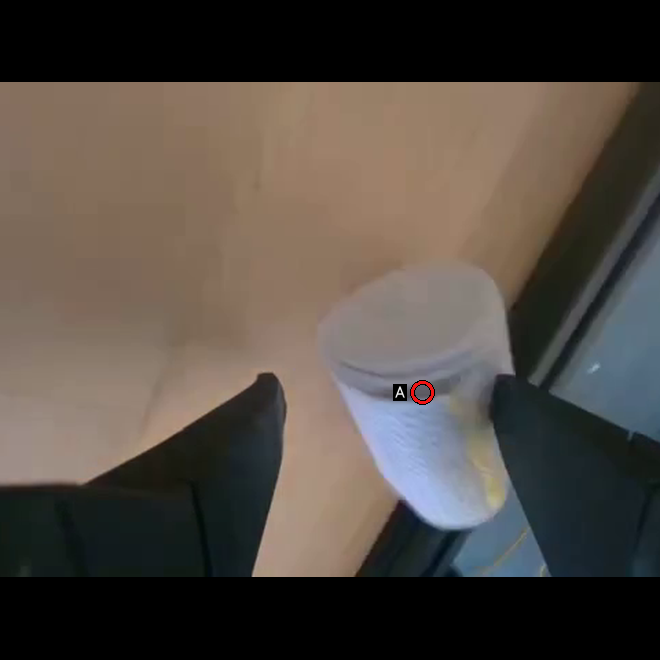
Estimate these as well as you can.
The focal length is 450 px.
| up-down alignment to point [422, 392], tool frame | up by 7 millimetres |
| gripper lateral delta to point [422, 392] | right by 8 millimetres |
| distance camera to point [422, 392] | 98 millimetres |
